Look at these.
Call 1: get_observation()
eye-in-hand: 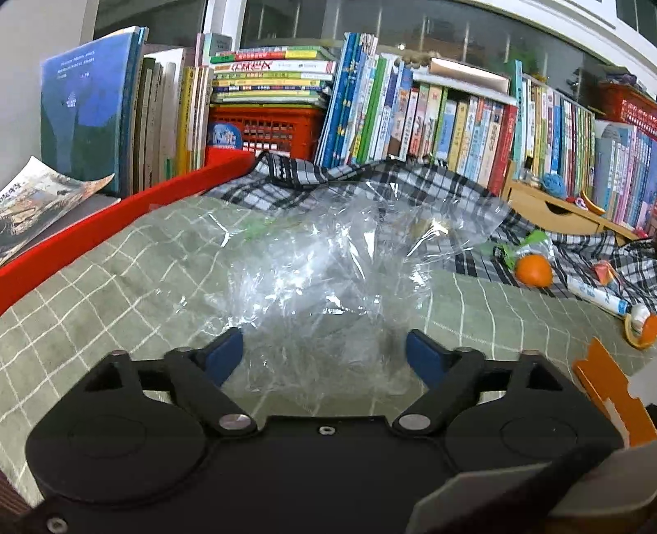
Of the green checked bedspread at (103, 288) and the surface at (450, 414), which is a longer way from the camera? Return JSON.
{"result": "green checked bedspread at (103, 288)"}
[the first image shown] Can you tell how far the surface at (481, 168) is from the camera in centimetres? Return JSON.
{"result_cm": 51.1}
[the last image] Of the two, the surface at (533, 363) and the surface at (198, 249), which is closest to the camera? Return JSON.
{"result": "surface at (533, 363)"}
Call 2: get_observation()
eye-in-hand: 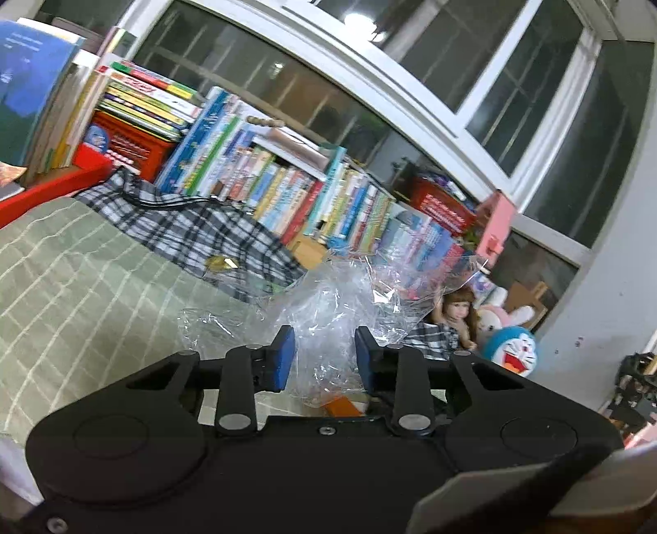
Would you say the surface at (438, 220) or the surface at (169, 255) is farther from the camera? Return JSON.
{"result": "surface at (438, 220)"}
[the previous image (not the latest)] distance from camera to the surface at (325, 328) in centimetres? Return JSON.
{"result_cm": 15.3}
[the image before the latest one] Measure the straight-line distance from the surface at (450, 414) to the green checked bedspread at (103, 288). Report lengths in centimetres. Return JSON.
{"result_cm": 24.8}
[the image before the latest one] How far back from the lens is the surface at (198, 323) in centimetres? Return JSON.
{"result_cm": 20.2}
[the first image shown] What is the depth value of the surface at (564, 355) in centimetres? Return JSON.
{"result_cm": 20.8}
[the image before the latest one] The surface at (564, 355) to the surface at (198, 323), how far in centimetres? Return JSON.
{"result_cm": 31.3}
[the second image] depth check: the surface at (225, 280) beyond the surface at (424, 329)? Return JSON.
{"result": false}
